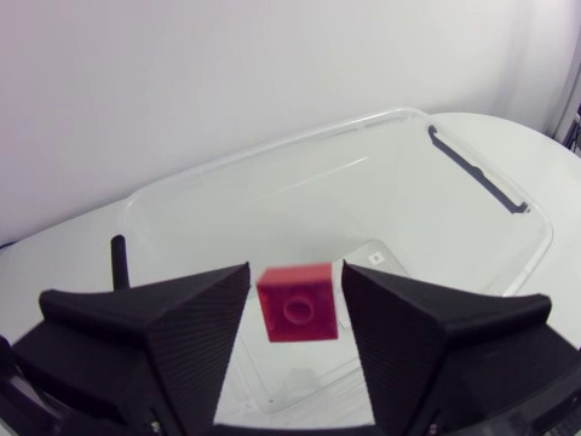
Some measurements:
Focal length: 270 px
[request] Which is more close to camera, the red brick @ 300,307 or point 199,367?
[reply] Point 199,367 is in front.
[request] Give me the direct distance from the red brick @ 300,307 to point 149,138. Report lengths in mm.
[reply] About 405 millimeters apart.
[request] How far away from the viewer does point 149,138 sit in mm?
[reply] 389 millimeters or so.
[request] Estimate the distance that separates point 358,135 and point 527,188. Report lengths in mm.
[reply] Roughly 439 millimeters.
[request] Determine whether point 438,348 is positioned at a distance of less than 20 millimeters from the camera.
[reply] no
